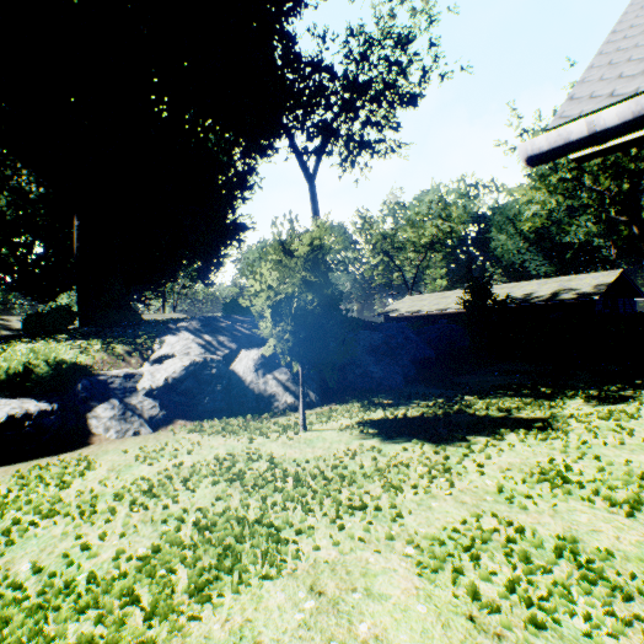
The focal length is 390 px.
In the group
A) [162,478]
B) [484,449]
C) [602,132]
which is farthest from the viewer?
[484,449]

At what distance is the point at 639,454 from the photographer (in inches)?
253

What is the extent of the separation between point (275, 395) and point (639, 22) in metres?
10.4

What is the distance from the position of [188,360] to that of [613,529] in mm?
9812

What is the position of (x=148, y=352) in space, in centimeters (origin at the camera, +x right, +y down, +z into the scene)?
(-580, 97, 1280)

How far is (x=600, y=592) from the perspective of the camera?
341 cm

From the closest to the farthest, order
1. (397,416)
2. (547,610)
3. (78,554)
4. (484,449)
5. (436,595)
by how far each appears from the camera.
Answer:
(547,610)
(436,595)
(78,554)
(484,449)
(397,416)

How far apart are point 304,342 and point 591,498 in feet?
19.1

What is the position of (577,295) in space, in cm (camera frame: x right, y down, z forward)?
(1881, -207, 3024)

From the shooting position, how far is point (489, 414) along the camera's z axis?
397 inches

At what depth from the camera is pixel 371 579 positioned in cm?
371

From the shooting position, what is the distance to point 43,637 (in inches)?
121

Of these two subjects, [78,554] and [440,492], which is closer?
[78,554]

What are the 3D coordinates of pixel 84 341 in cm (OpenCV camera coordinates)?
(-836, 64, 1336)

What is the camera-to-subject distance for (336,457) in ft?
23.4

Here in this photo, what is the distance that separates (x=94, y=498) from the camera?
5.66m

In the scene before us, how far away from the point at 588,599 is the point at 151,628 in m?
3.46

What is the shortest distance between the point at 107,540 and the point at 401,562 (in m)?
3.34

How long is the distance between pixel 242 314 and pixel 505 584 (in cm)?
1713

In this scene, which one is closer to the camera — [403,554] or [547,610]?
[547,610]

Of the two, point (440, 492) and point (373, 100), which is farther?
point (373, 100)

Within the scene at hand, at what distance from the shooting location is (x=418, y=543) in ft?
14.1

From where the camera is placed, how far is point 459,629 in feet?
10.2
